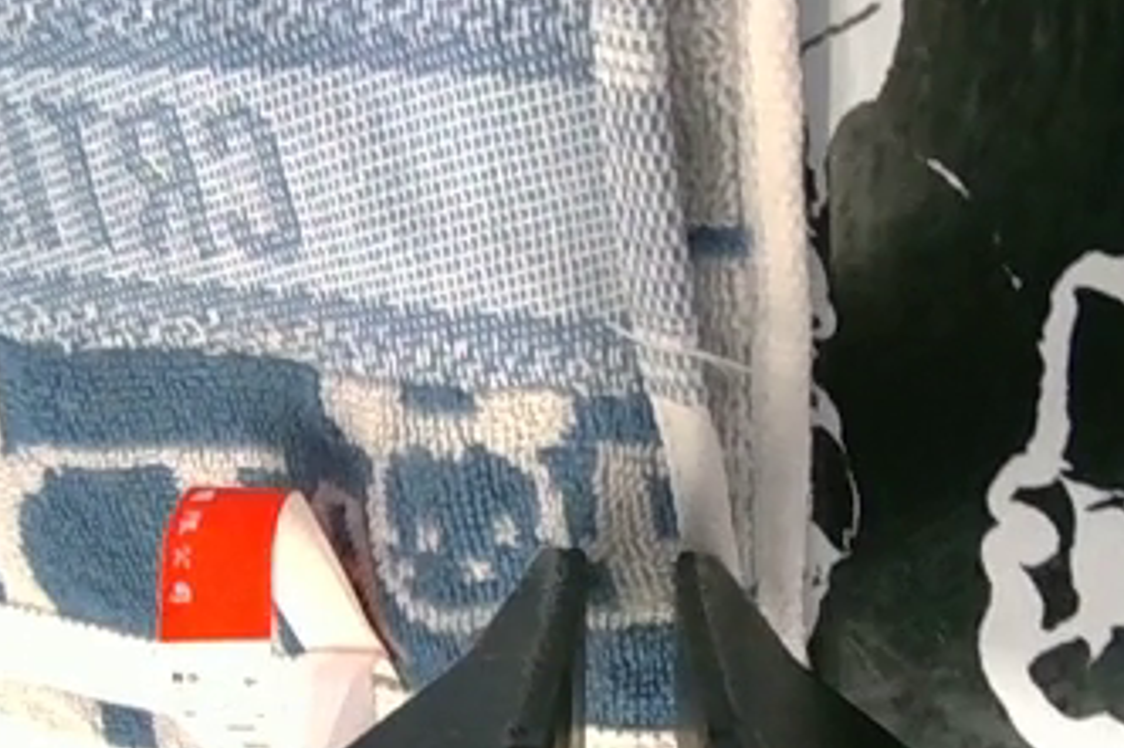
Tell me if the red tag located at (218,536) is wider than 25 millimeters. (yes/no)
No.

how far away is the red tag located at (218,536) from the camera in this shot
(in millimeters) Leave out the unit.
149

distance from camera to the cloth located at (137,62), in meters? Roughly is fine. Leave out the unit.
0.14

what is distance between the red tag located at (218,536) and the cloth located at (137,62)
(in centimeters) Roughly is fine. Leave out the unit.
5

